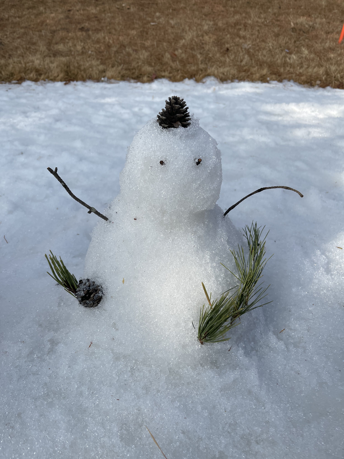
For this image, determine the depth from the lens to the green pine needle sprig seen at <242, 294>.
67.4 centimetres

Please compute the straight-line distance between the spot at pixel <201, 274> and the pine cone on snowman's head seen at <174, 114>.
25.8 centimetres

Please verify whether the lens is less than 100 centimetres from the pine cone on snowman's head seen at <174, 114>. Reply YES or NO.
YES

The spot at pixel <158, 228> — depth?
66.1 centimetres

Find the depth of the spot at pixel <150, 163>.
59.6 centimetres

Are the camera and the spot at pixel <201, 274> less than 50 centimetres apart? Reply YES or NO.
NO

